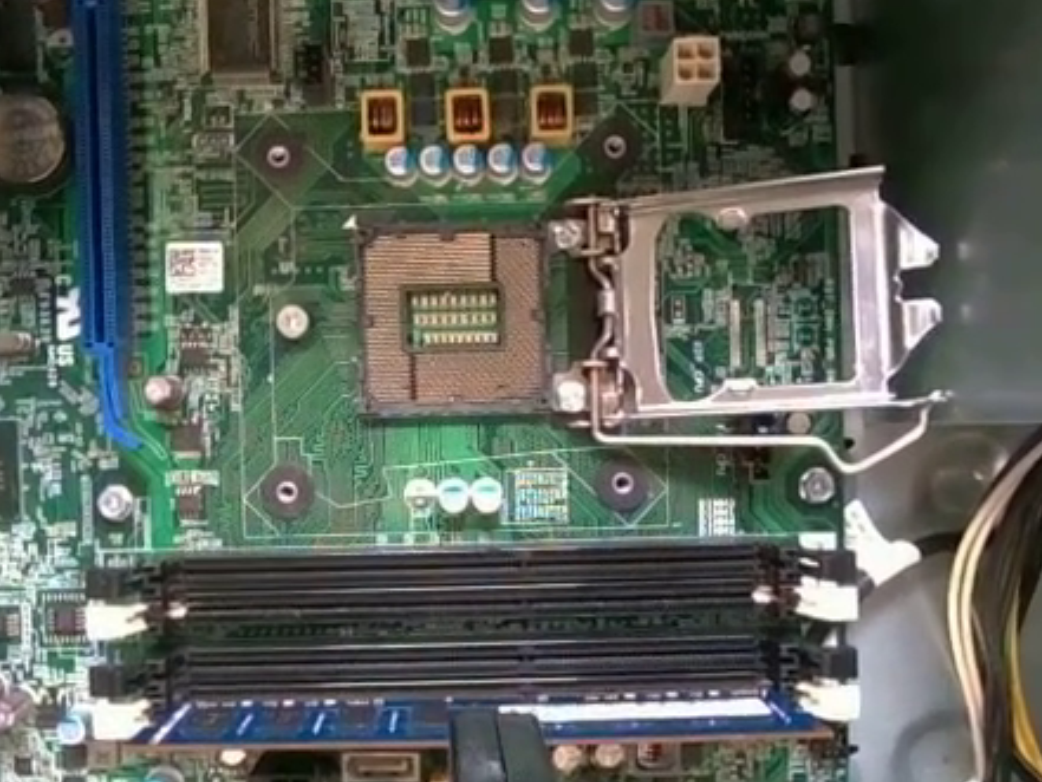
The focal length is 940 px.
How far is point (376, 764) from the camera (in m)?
0.201
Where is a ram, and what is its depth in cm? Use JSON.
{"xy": [381, 717], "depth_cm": 19.6}
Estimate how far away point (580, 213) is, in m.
0.205
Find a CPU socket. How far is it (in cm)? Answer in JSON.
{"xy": [461, 310], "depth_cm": 20.8}
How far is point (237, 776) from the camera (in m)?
0.212
